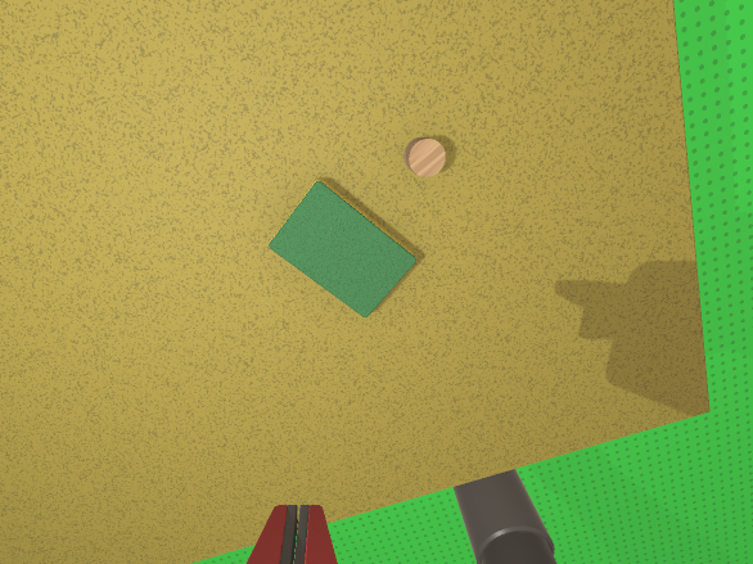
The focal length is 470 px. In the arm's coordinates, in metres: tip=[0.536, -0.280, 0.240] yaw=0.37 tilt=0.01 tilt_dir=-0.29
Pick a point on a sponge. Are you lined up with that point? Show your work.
Sponge: at (342, 248)
Spot straight below the gripper: (324, 236)
Error right in the image ~ 0.014 m
Error up in the image ~ -0.010 m
Image right, in the arm's axes = (cos(yaw), sin(yaw)) = (cos(0.37), sin(0.37)) = (0.932, 0.362)
Image up, in the arm's axes = (-sin(yaw), cos(yaw)) = (-0.362, 0.932)
Move = error right * image right + error up * image up = 0.014 * (0.932, 0.362) + (-0.010) * (-0.362, 0.932) = (0.017, -0.004) m
Goal = tip + move = (0.536, -0.280) + (0.017, -0.004) = (0.553, -0.284) m
Distance to move = sqrt(0.017**2 + (-0.004)**2) = 0.017 m
Lined up (within 0.02 m)? 0.017 < 0.02, so yes
